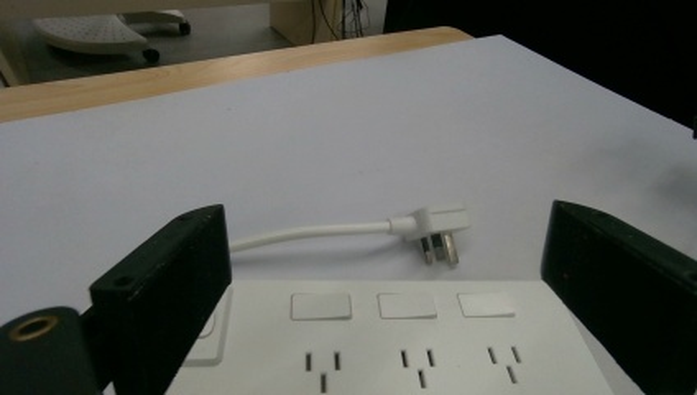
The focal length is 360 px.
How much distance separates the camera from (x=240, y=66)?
1.396ft

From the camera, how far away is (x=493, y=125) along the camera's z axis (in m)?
0.37

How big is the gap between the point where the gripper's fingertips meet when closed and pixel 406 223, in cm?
11.3

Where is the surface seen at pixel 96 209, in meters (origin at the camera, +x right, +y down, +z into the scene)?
(-0.164, 0.008, 0.230)

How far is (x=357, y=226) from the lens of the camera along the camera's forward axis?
0.705 ft

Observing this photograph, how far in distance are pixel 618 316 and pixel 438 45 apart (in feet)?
1.83

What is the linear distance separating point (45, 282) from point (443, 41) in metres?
0.58

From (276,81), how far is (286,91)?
2.2 cm

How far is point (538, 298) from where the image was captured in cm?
19.8

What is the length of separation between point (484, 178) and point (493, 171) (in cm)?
1.6

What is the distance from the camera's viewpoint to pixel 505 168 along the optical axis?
32.3 centimetres

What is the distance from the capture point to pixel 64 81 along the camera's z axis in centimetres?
35.6

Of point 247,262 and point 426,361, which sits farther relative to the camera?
point 247,262

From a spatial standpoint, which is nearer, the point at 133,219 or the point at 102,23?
the point at 133,219

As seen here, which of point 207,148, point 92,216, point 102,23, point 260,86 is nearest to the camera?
point 92,216

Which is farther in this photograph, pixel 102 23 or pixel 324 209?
pixel 102 23

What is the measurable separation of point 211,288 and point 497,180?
0.28 meters

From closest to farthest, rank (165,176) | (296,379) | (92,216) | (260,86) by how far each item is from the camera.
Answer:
(296,379) → (92,216) → (165,176) → (260,86)

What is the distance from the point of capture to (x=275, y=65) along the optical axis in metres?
0.44

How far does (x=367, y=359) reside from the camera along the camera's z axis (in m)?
0.16

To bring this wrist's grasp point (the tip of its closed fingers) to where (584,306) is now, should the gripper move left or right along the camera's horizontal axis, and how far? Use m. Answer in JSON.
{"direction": "right", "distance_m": 0.045}

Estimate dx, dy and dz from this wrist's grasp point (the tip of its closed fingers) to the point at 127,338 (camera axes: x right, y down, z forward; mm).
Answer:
(-47, 16, -54)

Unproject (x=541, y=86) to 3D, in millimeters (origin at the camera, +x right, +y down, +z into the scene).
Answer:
(252, -146, 464)

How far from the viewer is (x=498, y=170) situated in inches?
12.60

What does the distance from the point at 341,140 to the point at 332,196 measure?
2.82 inches

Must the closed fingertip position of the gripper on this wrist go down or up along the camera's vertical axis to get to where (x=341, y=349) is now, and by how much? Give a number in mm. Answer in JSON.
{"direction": "down", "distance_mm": 62}

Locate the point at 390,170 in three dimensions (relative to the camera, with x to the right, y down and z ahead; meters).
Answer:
(0.035, -0.023, 0.298)
